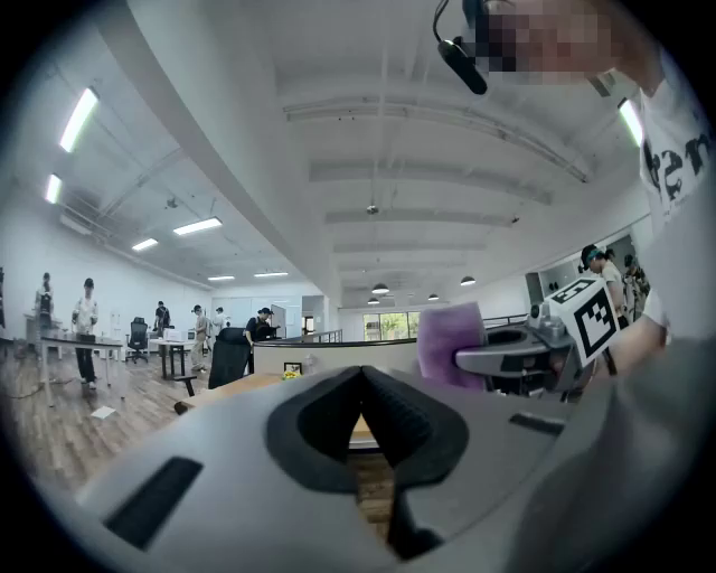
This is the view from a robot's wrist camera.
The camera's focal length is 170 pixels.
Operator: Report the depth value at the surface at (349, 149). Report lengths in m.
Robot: 2.211 meters
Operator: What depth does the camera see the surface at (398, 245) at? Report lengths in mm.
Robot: 4965 millimeters
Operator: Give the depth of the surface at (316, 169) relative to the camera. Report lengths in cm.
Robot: 254.3 centimeters
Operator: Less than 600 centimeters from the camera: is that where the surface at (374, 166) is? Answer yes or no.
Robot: Yes
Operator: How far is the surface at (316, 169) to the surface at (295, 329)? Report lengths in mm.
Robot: 4700 millimeters
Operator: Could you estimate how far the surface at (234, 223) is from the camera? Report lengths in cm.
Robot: 329.2 centimeters
